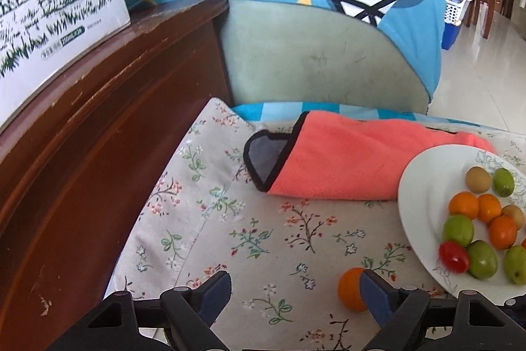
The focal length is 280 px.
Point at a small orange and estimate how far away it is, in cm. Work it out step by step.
Position in the image: (348, 288)
Edge pixels: (350, 268), (352, 310)
Size in pixels = √((352 − 350)² + (310 − 268)²) = 42 px
Actual size ≈ 3.2 cm
Distance from the camera = focal length × actual size ÷ size in pixels = 280 × 3.2 ÷ 42 = 21.3 cm
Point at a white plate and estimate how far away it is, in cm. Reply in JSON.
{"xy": [432, 177], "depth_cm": 26.8}
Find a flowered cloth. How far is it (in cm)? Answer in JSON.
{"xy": [204, 219], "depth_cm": 27.4}
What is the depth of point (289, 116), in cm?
37.6
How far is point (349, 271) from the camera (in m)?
0.205
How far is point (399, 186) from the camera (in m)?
0.255
